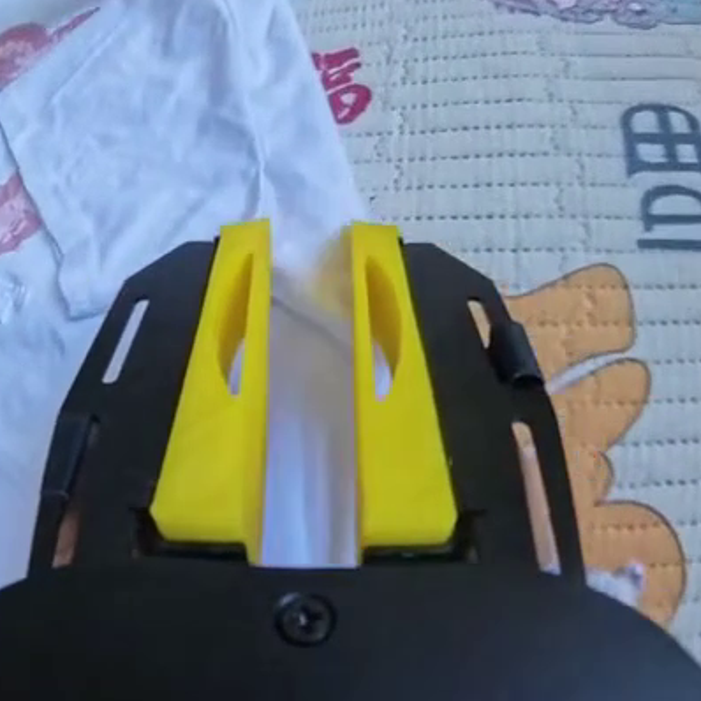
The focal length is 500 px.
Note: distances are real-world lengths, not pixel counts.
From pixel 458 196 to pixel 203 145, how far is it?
4.51 inches

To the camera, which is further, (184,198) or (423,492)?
(184,198)

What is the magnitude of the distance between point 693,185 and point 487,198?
8.2 cm

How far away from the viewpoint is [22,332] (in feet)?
0.67

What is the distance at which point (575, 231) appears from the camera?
0.16 meters

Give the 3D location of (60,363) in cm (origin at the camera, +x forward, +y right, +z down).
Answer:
(19.6, -12.5, 1.0)

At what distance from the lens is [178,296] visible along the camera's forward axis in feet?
0.30

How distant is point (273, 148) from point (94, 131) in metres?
0.11

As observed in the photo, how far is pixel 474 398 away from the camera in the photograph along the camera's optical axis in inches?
3.16

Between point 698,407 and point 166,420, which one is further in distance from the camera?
point 698,407

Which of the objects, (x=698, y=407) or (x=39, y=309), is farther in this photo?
(x=39, y=309)

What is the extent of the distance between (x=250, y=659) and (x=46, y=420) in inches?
7.35

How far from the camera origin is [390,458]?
0.07 metres

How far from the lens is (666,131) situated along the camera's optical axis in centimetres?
16.1

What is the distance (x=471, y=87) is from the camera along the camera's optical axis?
18.1cm

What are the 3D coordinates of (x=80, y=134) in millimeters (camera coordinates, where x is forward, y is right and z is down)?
(221, -144, -110)

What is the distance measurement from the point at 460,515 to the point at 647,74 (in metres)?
0.20

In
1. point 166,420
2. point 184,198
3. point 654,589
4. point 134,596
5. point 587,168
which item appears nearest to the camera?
point 134,596

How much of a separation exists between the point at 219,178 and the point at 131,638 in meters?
0.18

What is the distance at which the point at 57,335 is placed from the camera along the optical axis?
199 millimetres

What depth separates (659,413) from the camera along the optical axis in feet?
0.48

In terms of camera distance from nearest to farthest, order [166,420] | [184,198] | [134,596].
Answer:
1. [134,596]
2. [166,420]
3. [184,198]

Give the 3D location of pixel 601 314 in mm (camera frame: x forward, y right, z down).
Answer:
(156, 84, -9)
